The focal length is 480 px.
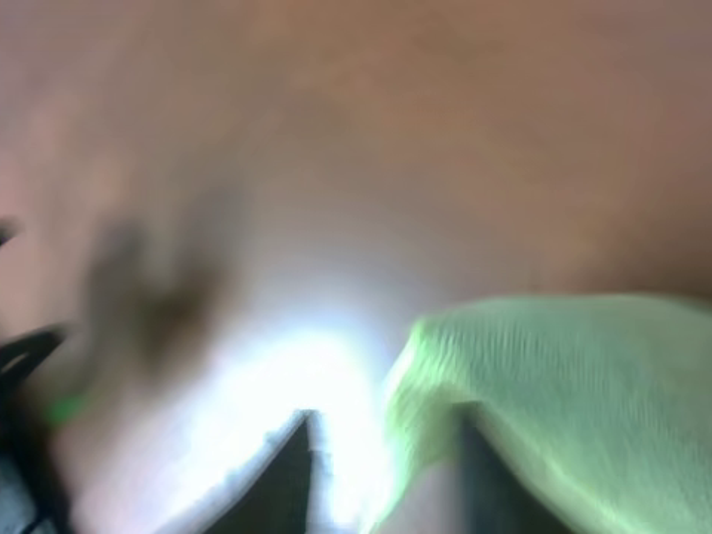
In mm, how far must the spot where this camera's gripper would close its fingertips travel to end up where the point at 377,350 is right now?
225

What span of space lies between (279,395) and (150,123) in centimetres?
26.2

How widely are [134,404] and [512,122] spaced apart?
0.351 m

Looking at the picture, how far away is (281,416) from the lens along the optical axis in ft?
1.108

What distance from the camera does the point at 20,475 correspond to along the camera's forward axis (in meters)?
0.398

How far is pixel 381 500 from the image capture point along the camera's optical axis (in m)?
0.303

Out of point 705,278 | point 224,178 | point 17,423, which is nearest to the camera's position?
point 705,278

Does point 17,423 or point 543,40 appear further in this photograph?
point 17,423

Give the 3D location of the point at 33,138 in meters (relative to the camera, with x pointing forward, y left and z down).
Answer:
(0.477, 0.313, -0.125)

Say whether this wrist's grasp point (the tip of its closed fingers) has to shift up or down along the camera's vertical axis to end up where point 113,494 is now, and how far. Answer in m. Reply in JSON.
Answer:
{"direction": "down", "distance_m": 0.142}

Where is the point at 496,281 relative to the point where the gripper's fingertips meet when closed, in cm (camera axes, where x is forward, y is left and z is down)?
(20.3, -8.4, -2.6)

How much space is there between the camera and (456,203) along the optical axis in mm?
315

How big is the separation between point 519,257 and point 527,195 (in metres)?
0.040

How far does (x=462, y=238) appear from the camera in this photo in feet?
1.017

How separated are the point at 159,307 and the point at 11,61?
0.337m

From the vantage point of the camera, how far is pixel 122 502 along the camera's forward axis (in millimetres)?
375

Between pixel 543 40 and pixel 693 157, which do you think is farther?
pixel 543 40

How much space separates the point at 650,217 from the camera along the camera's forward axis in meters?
0.271

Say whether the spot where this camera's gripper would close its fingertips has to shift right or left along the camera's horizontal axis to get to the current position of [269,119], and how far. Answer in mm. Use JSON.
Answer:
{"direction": "left", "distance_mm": 71}

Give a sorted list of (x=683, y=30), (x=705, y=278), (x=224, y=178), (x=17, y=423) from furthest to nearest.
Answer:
(x=17, y=423) → (x=224, y=178) → (x=683, y=30) → (x=705, y=278)

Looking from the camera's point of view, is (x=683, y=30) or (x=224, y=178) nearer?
(x=683, y=30)

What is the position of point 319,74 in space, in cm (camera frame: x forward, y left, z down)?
(36.9, 2.7, -14.7)

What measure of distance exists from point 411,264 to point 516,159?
9.6 cm

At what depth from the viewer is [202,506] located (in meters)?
0.348

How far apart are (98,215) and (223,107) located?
0.148 metres

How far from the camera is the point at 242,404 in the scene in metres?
0.350

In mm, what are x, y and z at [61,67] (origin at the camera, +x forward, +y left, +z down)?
(478, 287, -195)
